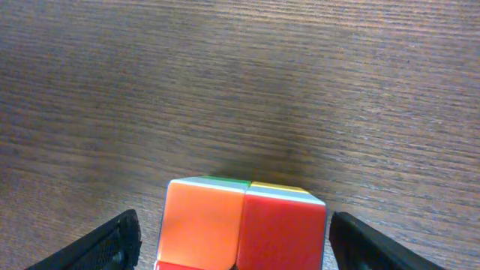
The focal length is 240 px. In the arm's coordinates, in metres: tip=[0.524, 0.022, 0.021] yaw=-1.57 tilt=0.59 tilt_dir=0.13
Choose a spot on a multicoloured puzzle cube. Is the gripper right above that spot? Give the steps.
Multicoloured puzzle cube: pixel (245, 224)
Spot straight below the gripper: (237, 223)
Offset right in the image ≈ 0.004 m
Offset up in the image ≈ 0.004 m
Image right, in the arm's axes = (cos(yaw), sin(yaw)) = (cos(-1.57), sin(-1.57)) = (0.001, -1.000)
Image up, in the arm's axes = (-sin(yaw), cos(yaw)) = (1.000, 0.001)
Move = offset right * image right + offset up * image up = 0.004 * (0.001, -1.000) + 0.004 * (1.000, 0.001) = (0.004, -0.004) m
Goal = tip + move = (0.524, 0.022) + (0.004, -0.004) = (0.528, 0.018) m
Length of the move = sqrt(0.004^2 + (-0.004)^2) = 0.006 m
Lined up (within 0.02 m)? 0.006 < 0.02, so yes
